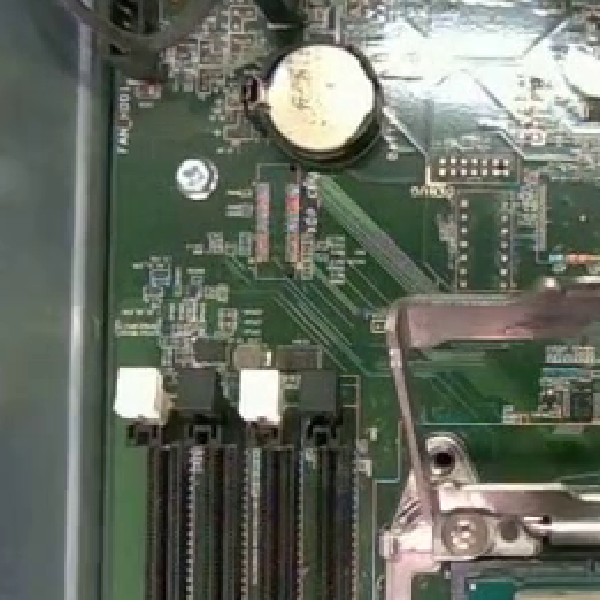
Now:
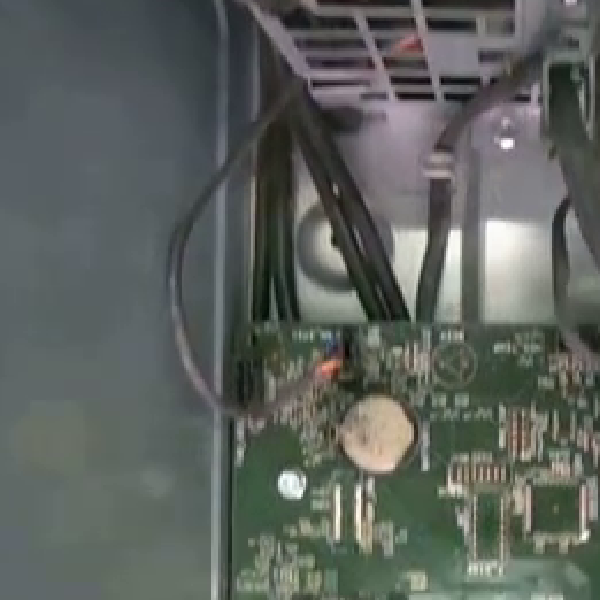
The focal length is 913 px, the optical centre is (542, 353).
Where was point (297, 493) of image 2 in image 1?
[205, 190]
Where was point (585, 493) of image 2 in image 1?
out of view
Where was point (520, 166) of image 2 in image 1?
out of view
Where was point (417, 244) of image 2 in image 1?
out of view
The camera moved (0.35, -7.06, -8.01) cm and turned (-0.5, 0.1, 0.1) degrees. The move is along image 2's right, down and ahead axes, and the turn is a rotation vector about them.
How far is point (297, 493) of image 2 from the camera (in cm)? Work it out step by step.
Match in image 1: (205, 190)
Lens distortion: small
Without the rotation = (205, 190) rotated by (0.5, -0.1, -0.1) degrees = (202, 182)
Shift in y = 182 - 493 = -311 px
Pixels from centre = 182 - 353 = -171 px
Depth = (focal length * move down - pixels from centre * move ahead) / shift = (913 * (-7.06) - (-171) * (-8.01)) / (-311) = (-6445.78 - 1369.71) / (-311) = -7815.49 / (-311) = 25.1 cm
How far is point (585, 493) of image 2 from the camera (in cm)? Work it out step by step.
Match in image 1: out of view, so can't triangulate
Estimated depth ~ 25.4 cm
